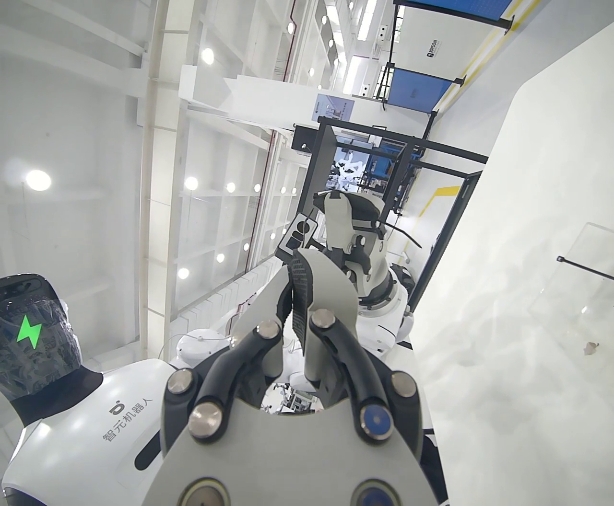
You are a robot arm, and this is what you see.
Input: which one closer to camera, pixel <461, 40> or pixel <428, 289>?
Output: pixel <428, 289>
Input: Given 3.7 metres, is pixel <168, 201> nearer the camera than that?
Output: yep
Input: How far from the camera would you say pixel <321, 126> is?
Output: 0.83 metres
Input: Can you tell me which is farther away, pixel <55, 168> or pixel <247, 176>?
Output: pixel <247, 176>
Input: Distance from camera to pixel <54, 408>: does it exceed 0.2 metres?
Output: yep
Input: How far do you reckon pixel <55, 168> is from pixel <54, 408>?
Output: 2.77 metres
